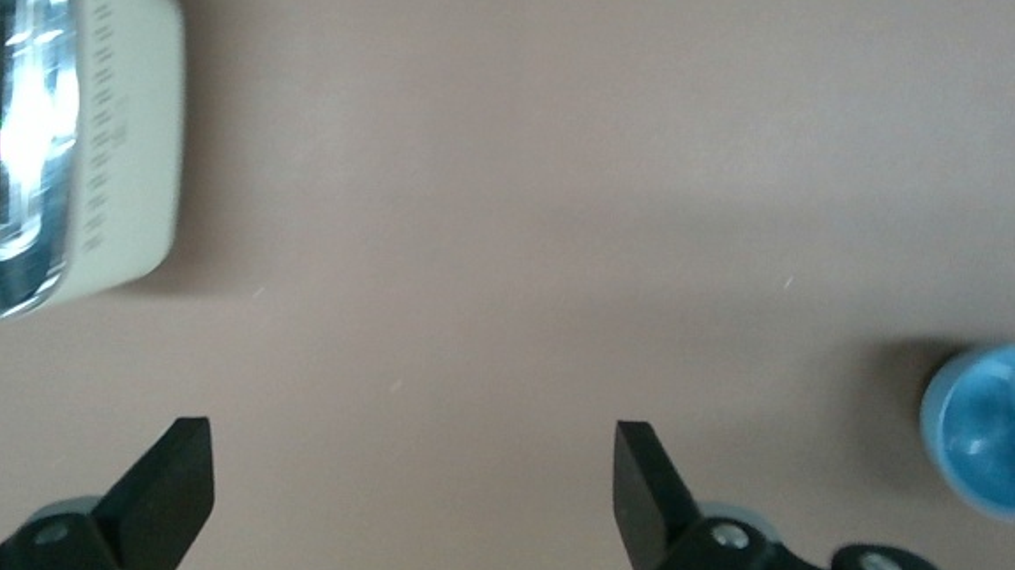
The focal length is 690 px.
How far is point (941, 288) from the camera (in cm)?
57.7
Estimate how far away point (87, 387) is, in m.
0.585
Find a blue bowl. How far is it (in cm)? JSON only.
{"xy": [969, 397], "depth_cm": 55.3}
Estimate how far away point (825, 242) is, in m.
0.577
